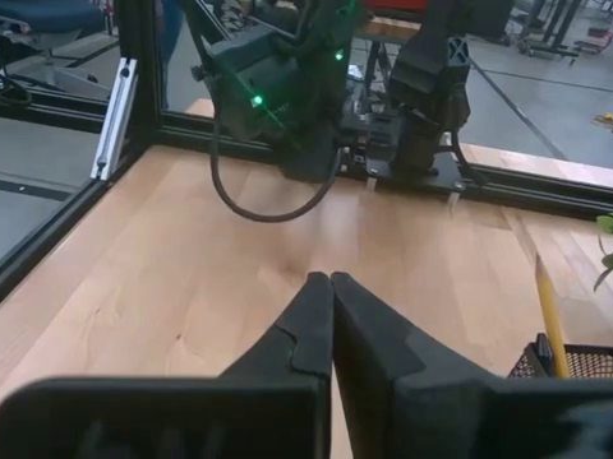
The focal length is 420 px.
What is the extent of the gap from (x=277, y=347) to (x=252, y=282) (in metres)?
0.307

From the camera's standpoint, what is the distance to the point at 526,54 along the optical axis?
438.0 centimetres

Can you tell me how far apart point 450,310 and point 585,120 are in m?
4.046

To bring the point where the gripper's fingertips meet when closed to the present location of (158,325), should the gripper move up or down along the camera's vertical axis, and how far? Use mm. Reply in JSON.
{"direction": "down", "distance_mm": 56}

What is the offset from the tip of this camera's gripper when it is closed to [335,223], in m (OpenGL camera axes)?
(0.024, 0.025, -0.352)

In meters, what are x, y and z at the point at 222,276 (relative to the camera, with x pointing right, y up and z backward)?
(-0.075, -0.042, -0.369)

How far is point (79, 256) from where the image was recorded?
14.27 inches

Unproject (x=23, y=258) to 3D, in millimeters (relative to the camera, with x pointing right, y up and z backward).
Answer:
(-243, -25, -346)

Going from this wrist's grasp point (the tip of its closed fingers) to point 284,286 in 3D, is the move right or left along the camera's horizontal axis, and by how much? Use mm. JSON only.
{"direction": "left", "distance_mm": 27}

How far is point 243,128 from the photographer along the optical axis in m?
0.351

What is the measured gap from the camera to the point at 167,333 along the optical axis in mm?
311

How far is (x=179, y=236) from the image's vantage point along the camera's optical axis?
405 millimetres

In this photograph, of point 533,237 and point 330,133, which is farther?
point 533,237

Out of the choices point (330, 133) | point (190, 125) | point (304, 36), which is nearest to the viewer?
point (304, 36)

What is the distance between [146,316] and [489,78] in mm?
4381

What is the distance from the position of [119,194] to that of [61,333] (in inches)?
7.62

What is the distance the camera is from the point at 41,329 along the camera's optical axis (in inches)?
11.66

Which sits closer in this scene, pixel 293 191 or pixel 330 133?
pixel 330 133

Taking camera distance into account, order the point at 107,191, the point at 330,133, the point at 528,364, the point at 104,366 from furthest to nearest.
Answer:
the point at 107,191 → the point at 330,133 → the point at 104,366 → the point at 528,364

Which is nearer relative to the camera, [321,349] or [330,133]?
[321,349]

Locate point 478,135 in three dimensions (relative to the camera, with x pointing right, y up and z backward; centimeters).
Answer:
(122.3, 66.9, -298.3)

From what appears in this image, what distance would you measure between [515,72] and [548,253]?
4.294 metres

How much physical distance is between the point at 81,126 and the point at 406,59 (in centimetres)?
42.5

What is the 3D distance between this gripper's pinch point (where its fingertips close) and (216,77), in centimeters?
27.2

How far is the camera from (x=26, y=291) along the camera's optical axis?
12.68 inches

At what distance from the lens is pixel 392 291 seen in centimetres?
38.6

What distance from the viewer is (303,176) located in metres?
0.396
